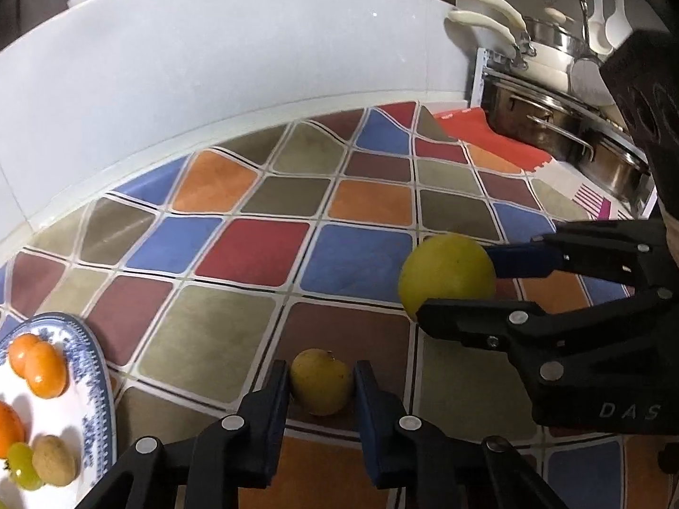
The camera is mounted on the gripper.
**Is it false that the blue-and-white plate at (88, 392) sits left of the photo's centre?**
No.

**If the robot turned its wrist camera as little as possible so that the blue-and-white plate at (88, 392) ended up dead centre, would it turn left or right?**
Left.

